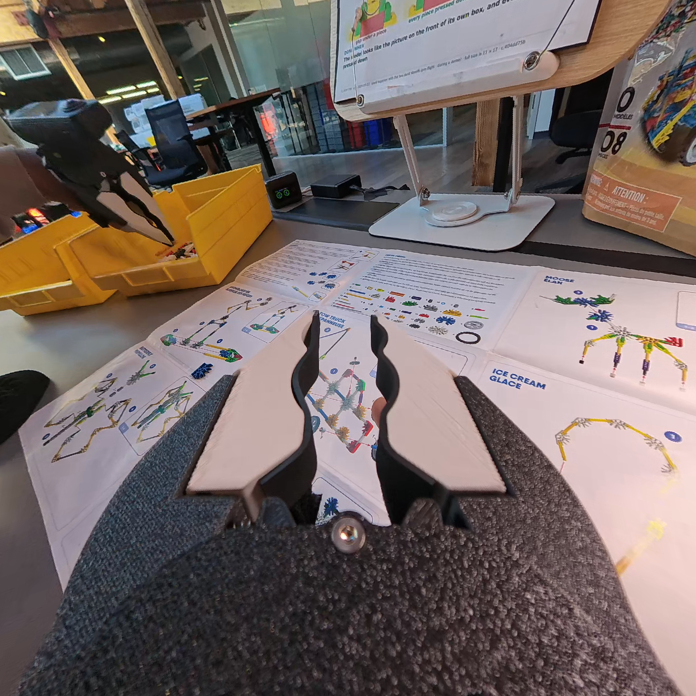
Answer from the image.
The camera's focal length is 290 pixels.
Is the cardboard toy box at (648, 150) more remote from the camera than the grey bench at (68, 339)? No.
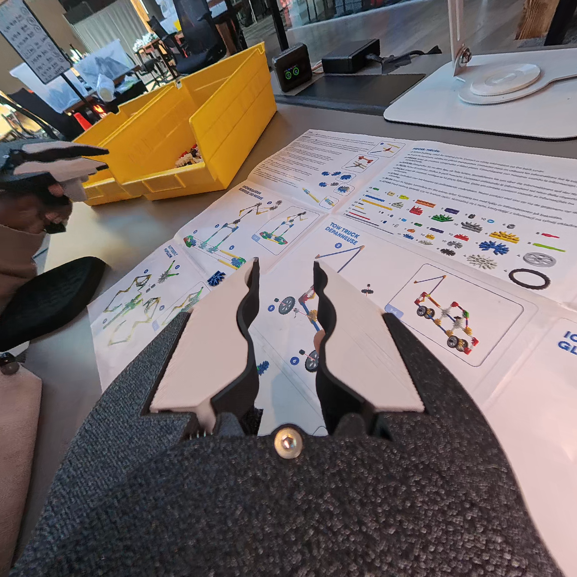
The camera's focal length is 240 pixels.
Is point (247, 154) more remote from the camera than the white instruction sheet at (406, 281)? Yes.
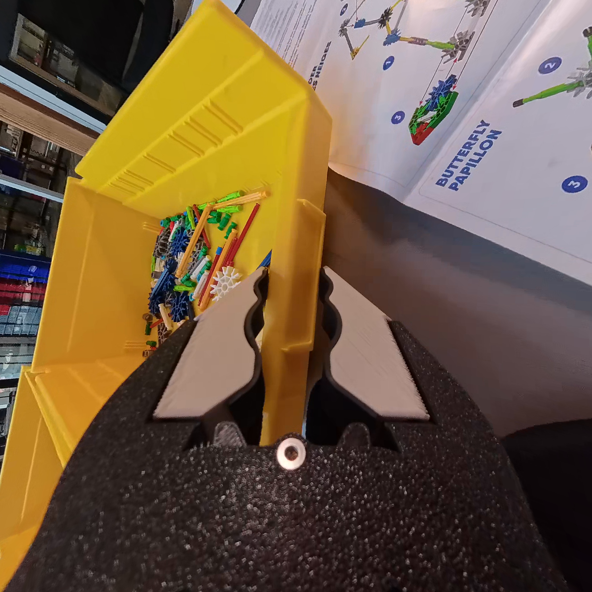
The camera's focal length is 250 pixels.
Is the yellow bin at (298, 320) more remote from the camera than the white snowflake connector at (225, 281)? No.
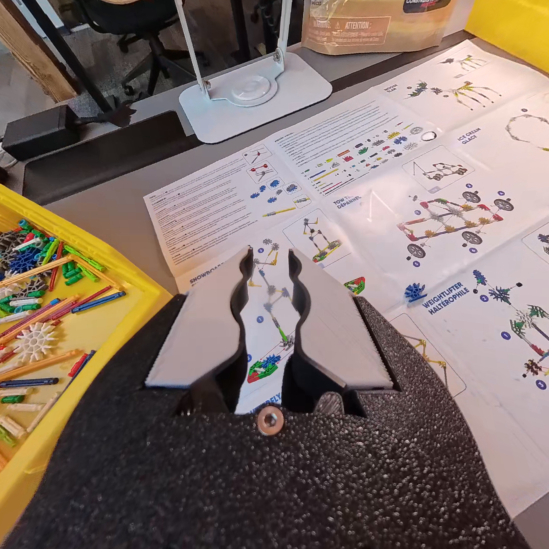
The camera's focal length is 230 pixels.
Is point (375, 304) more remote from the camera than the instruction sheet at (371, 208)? No.
